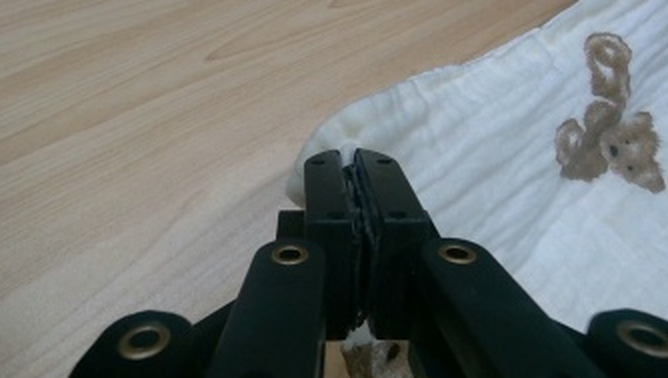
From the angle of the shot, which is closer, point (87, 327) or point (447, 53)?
point (87, 327)

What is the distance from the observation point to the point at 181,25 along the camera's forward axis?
22.1 cm

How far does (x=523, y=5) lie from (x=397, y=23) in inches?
3.18

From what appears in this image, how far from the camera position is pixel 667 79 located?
21.4 cm

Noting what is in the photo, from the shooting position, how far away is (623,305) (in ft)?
0.557

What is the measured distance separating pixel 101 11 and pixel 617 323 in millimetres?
252

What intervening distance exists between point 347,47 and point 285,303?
0.185 m

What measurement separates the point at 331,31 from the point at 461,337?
199mm

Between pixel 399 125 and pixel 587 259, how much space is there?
97 mm

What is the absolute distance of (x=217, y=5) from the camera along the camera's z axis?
23.2 centimetres

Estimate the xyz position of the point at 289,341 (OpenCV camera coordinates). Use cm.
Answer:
(-0.6, 2.0, 5.7)

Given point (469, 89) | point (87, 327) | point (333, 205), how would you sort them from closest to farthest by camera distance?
point (333, 205) → point (87, 327) → point (469, 89)

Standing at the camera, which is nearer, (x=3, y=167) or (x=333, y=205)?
(x=333, y=205)

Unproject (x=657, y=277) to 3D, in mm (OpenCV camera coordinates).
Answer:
(129, 35, 178)

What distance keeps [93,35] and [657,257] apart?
276 mm

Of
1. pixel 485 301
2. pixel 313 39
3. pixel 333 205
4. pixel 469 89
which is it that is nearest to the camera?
pixel 485 301

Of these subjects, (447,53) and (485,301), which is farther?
(447,53)

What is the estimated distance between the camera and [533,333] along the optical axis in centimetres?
5.8

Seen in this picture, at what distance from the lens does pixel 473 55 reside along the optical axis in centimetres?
23.2

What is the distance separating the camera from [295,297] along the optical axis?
6.6cm

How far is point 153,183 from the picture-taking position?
17.5cm

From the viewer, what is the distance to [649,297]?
0.173m

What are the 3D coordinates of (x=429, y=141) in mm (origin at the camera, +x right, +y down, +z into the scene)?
(34, -17, 159)
